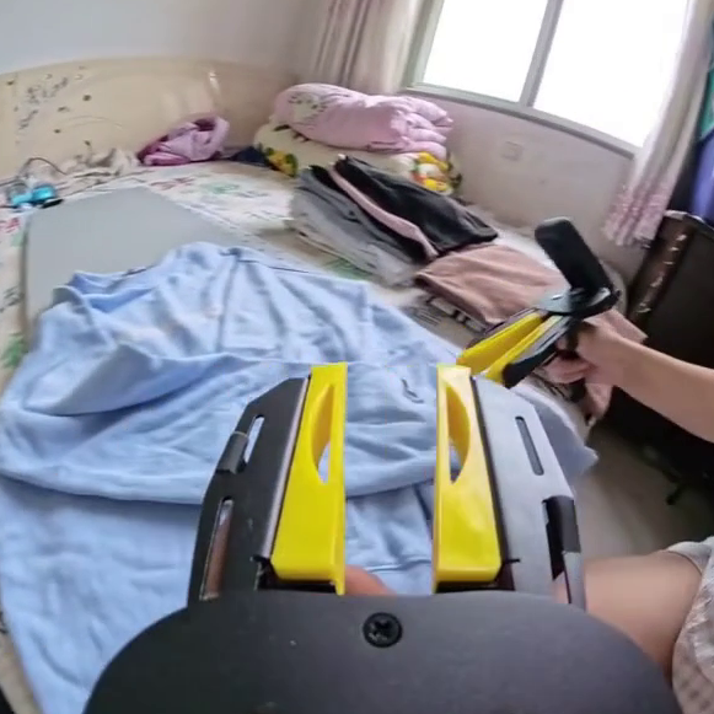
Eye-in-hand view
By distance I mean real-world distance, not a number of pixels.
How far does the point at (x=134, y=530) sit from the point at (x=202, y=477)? Approximately 7.5 centimetres
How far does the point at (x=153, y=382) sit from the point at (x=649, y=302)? Approximately 133.8 centimetres
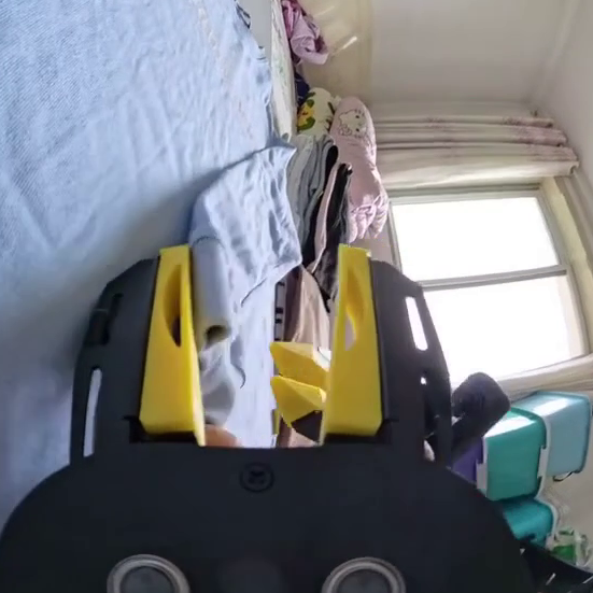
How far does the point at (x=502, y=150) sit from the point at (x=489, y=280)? Approximately 104.0 centimetres
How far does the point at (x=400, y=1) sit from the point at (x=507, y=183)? Approximately 168.6 centimetres
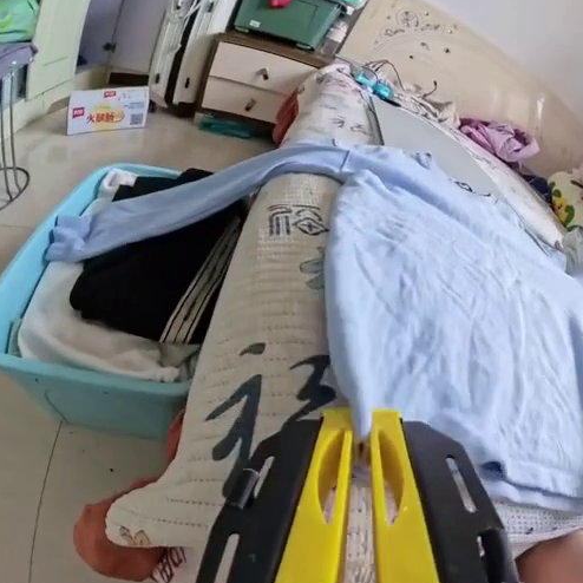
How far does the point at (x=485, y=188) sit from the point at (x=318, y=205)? Approximately 74.6 centimetres
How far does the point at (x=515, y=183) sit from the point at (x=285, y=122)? Approximately 114.0 centimetres
